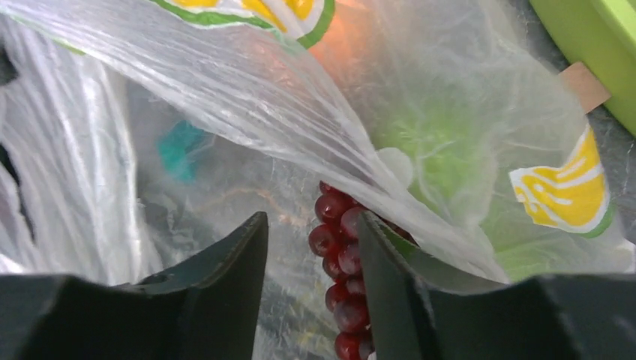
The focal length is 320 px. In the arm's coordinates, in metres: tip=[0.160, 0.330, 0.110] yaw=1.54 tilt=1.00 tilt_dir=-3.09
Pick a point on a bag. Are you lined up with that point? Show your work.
Bag: at (179, 133)
Where the gripper would land, going straight down: (334, 217)
Offset right in the image ~ -0.129 m
Offset up in the image ~ 0.072 m
Image right, in the arm's axes = (cos(yaw), sin(yaw)) = (cos(1.54), sin(1.54)) = (0.031, 1.000)
Image up, in the arm's axes = (-sin(yaw), cos(yaw)) = (-1.000, 0.031)
Move = offset right * image right + offset up * image up = -0.129 * (0.031, 1.000) + 0.072 * (-1.000, 0.031) = (-0.076, -0.127) m
New position = tip + move = (0.160, 0.330) + (-0.076, -0.127) = (0.084, 0.203) m
Distance to move = sqrt((-0.076)**2 + (-0.127)**2) = 0.148 m
Lined up (within 0.02 m)? 0.148 >= 0.02, so no
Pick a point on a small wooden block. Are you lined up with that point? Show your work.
Small wooden block: at (581, 82)
Where the gripper would land, going straight down: (334, 217)
Offset right in the image ~ 0.160 m
Offset up in the image ~ 0.084 m
Image right, in the arm's axes = (cos(yaw), sin(yaw)) = (cos(1.54), sin(1.54)) = (0.031, 1.000)
Image up, in the arm's axes = (-sin(yaw), cos(yaw)) = (-1.000, 0.031)
Move = offset right * image right + offset up * image up = 0.160 * (0.031, 1.000) + 0.084 * (-1.000, 0.031) = (-0.079, 0.163) m
New position = tip + move = (0.160, 0.330) + (-0.079, 0.163) = (0.081, 0.493) m
Distance to move = sqrt((-0.079)**2 + 0.163**2) = 0.181 m
Lined up (within 0.02 m)? 0.181 >= 0.02, so no
